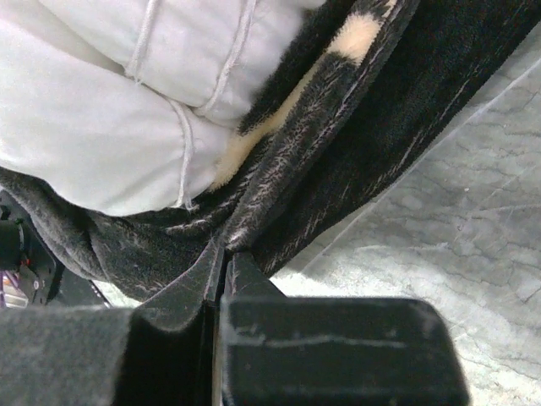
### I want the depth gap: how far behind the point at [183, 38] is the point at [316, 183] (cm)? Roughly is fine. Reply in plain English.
It's 4 centimeters deeper.

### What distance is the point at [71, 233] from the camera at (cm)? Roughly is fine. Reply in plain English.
Looks like 17 centimeters.

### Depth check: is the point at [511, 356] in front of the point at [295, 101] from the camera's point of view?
no

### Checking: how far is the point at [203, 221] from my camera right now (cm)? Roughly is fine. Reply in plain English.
Around 15 centimeters.

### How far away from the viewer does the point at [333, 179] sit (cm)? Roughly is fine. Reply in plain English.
Roughly 15 centimeters.

